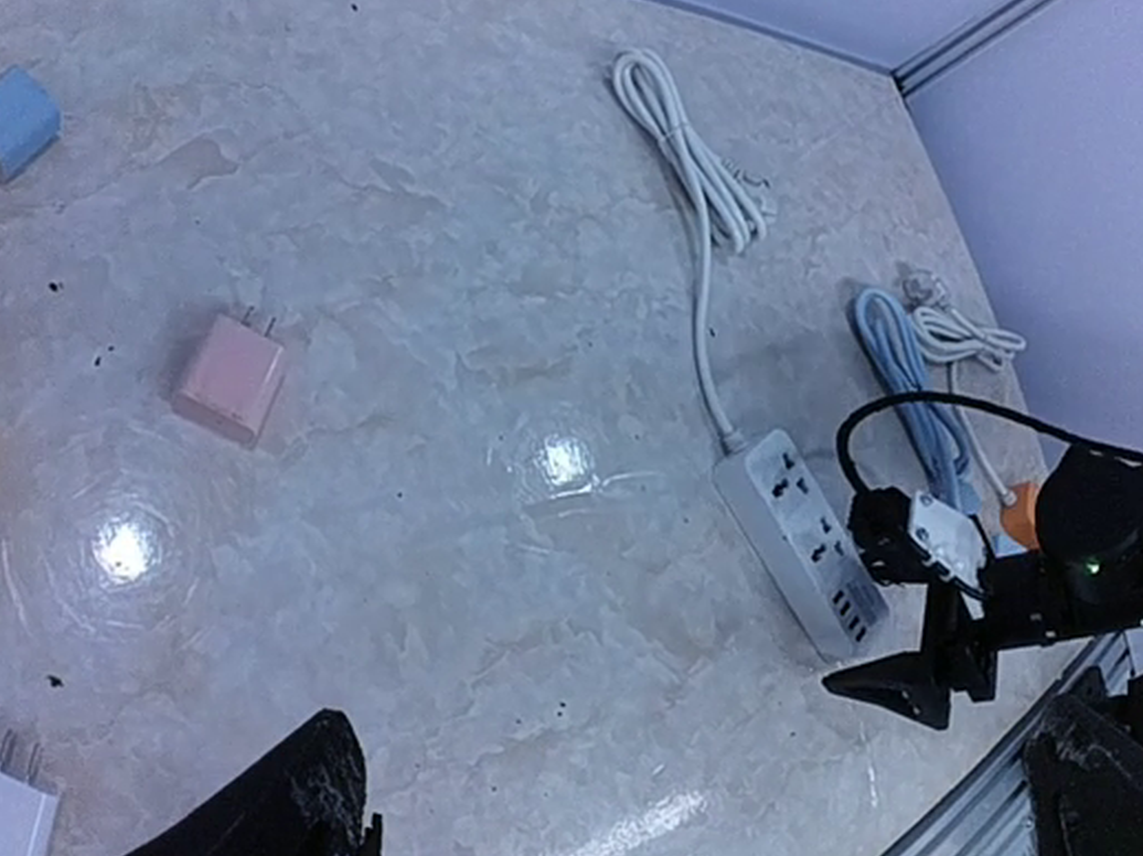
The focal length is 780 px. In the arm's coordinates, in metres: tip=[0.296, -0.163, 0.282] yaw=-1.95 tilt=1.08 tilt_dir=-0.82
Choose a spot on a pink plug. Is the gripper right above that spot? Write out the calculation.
Pink plug: at (232, 378)
Where the gripper would land: (299, 718)
Error right in the image: about -0.054 m
Error up in the image: about 0.137 m
Image right, in the arm's axes = (cos(yaw), sin(yaw)) = (cos(-1.95), sin(-1.95)) = (-0.370, -0.929)
Image up, in the arm's axes = (-sin(yaw), cos(yaw)) = (0.929, -0.370)
Move = error right * image right + error up * image up = -0.054 * (-0.370, -0.929) + 0.137 * (0.929, -0.370) = (0.147, -0.001) m
New position = tip + move = (0.296, -0.163) + (0.147, -0.001) = (0.443, -0.164) m
Distance to move = sqrt(0.147^2 + (-0.001)^2) = 0.147 m
Lined up (within 0.02 m)? 0.147 >= 0.02, so no
